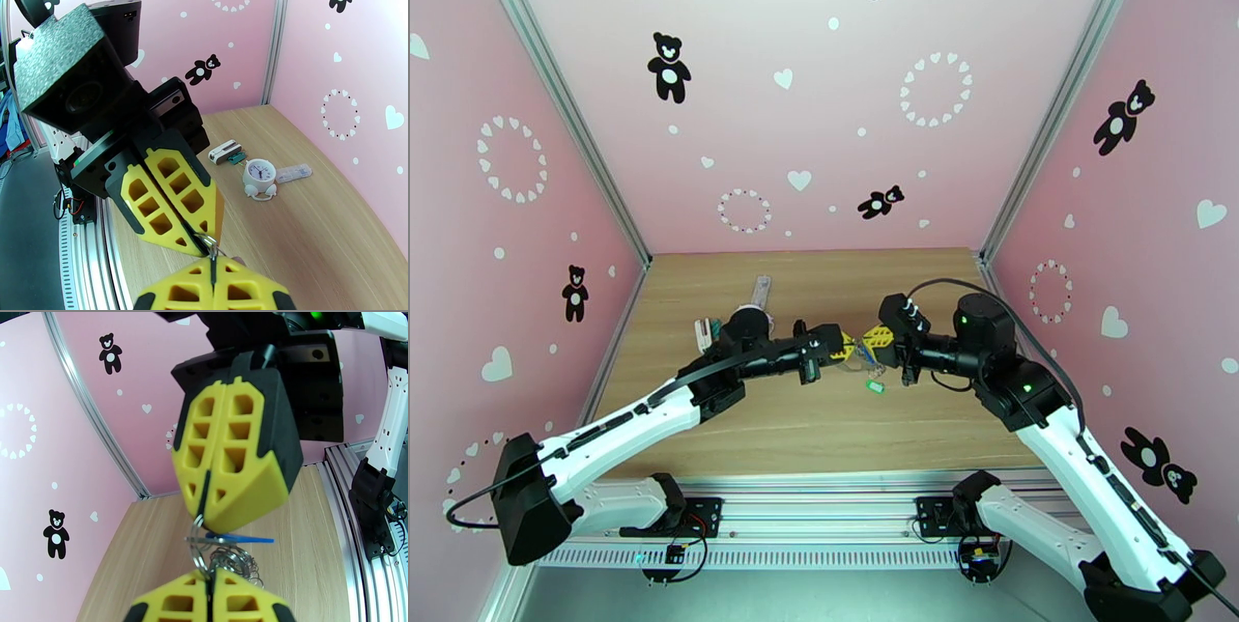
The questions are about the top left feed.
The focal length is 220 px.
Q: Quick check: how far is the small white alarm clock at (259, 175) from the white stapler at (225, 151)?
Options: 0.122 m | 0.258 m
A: 0.122 m
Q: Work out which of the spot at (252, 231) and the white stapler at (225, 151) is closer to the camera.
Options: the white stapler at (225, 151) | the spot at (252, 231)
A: the spot at (252, 231)
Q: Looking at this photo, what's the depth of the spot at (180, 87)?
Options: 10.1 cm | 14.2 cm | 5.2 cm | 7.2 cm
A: 14.2 cm
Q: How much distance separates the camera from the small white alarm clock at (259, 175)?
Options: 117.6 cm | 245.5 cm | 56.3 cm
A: 56.3 cm
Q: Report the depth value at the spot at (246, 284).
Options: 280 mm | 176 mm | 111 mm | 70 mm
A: 70 mm
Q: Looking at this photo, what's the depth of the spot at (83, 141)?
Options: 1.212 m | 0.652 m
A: 0.652 m
